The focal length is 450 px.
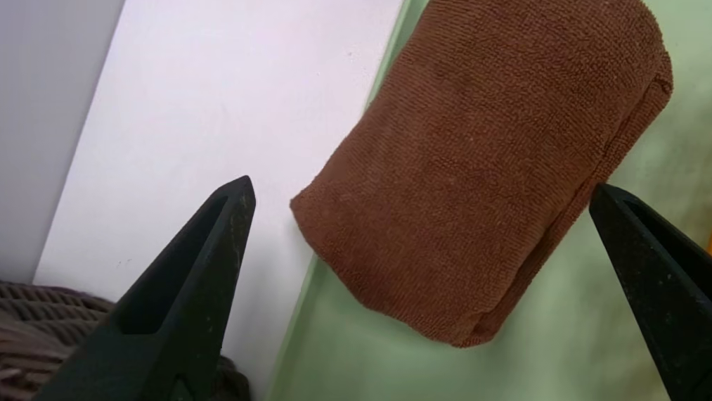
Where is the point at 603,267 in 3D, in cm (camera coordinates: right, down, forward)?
(9.5, 2.6, 16.6)

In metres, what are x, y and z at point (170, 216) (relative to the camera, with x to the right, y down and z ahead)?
(-0.096, 0.008, 0.244)

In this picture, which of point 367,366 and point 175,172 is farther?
point 175,172

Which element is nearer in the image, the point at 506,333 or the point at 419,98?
the point at 419,98

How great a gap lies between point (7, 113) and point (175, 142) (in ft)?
0.255

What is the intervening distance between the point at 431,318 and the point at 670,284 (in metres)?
0.073

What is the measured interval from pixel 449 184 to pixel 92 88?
0.228m

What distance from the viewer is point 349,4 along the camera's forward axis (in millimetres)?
216

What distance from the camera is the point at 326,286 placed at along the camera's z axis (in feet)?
0.672

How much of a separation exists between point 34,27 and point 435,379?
251 mm

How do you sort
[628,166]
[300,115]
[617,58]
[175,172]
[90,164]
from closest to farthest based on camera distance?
1. [617,58]
2. [628,166]
3. [300,115]
4. [175,172]
5. [90,164]

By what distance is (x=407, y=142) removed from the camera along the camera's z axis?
138mm

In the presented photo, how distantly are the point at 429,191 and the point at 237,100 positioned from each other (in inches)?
5.41

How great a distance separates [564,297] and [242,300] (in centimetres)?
14.7

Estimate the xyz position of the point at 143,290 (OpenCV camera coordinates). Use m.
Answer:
(-0.038, 0.016, 0.084)

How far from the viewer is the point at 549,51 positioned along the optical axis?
0.127 m

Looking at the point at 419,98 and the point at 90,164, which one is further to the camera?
the point at 90,164

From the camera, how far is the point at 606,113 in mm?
130

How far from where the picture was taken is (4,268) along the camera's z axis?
257 millimetres

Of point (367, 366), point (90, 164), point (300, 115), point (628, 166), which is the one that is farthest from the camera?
point (90, 164)

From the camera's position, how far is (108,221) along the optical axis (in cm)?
25.9

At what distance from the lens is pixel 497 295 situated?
0.143 metres

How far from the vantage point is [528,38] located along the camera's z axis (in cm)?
12.8
